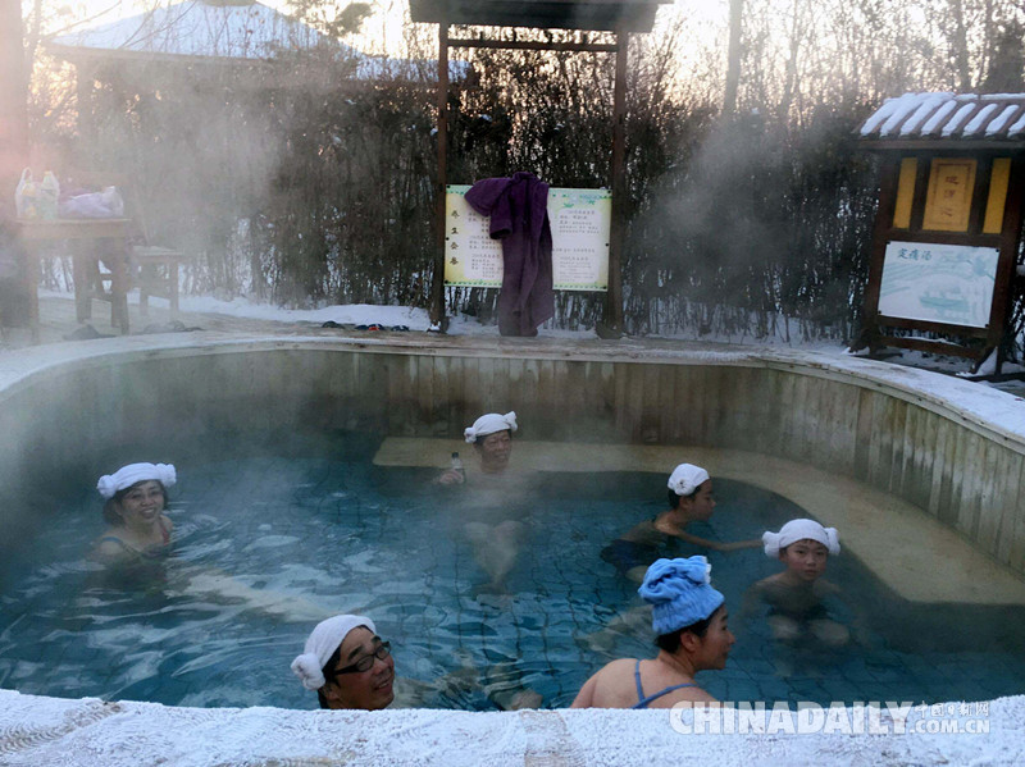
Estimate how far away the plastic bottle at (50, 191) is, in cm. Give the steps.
Endpoints: (49, 170), (49, 218)
Physical size ≈ 35.0 cm
Size in pixels = 218 - 170 = 48 px
Focal length ≈ 920 px
Depth = focal length · physical size / size in pixels = 920 · 35.0 / 48 = 670.8 cm
